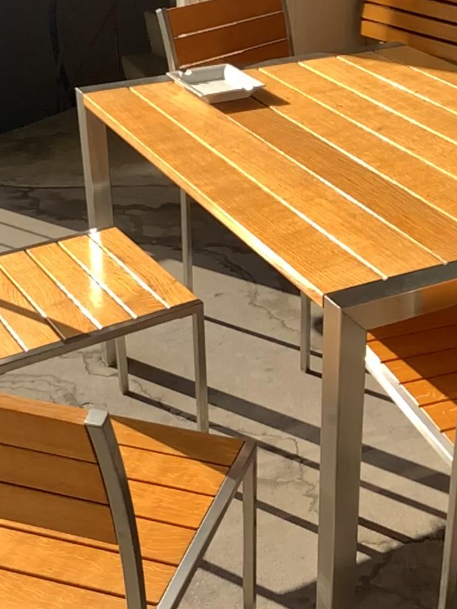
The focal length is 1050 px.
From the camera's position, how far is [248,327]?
2.98 m

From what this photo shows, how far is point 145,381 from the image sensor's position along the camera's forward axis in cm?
274

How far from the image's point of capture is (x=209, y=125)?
2.20 m

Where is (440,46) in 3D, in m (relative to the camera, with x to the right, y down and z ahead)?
(0.72, -0.88, 3.55)

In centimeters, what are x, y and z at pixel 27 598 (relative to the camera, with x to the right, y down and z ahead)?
(-27, 39, 142)

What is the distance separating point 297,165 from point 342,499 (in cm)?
65

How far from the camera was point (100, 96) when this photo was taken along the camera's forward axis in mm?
2397

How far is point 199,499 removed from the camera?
1.61 metres

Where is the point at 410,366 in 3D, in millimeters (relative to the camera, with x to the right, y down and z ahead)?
(340, 116, 1948)

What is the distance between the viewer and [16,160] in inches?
166

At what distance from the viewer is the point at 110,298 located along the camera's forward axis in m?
2.12

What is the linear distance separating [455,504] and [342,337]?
36 cm

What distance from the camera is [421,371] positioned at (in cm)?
193

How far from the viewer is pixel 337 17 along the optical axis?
3.79m
